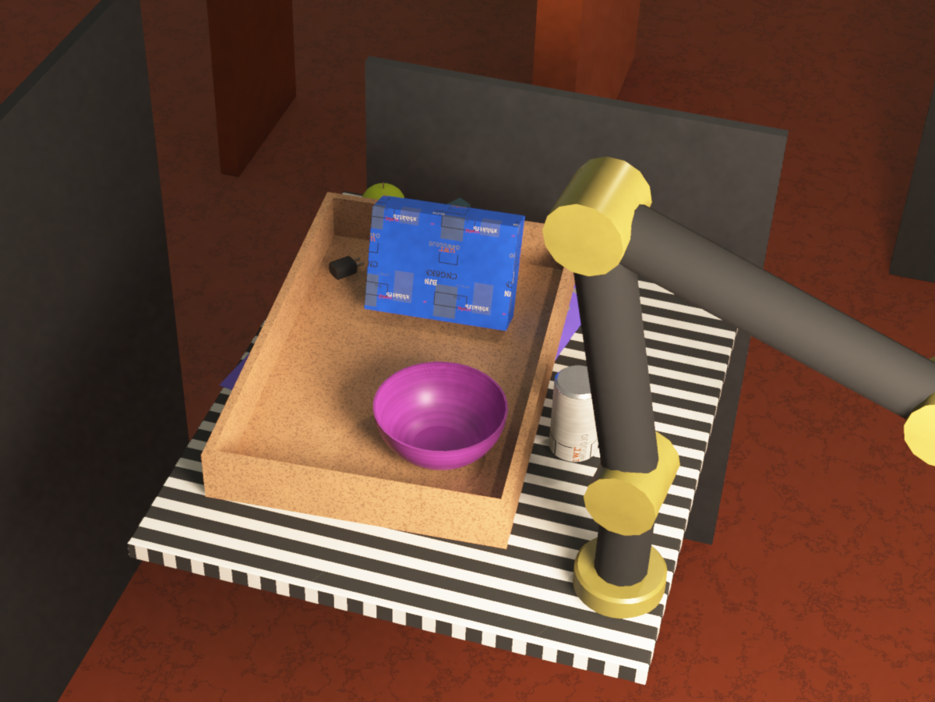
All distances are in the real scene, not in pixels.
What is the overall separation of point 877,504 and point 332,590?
1560mm

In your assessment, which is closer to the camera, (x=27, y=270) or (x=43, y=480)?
(x=27, y=270)

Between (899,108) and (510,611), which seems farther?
(899,108)

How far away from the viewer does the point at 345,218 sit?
2551 millimetres

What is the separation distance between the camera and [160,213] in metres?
2.82

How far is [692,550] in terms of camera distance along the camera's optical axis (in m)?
3.13

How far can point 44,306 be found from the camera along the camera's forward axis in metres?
2.47

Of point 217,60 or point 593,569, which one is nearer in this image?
point 593,569

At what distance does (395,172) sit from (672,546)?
976 mm

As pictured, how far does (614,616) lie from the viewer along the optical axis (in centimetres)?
199.8

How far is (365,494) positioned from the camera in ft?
6.81

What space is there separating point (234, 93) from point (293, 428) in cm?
181.8

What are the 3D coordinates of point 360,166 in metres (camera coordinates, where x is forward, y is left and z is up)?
(4.084, 0.267, 0.459)

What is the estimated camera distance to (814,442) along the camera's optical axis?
3370 millimetres

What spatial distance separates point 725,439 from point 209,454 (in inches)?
46.52

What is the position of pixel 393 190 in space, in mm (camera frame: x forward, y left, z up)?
(2568, 115, 251)

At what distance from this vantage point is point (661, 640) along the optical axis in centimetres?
296.2
